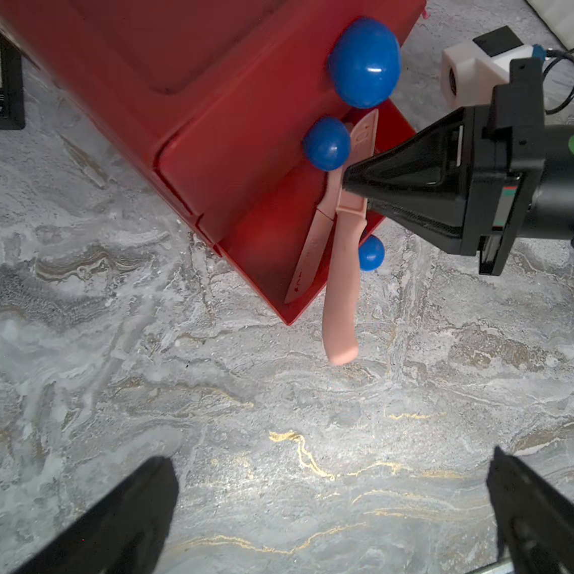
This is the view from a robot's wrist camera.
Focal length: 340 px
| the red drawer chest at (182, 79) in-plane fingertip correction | Left 4.9 centimetres / up 9.4 centimetres |
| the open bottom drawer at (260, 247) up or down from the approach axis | Down |
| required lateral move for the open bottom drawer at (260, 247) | Left |
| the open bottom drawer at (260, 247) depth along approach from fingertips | 22.9 centimetres |
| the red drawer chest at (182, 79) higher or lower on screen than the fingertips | Higher |
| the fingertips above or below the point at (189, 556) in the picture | Above |
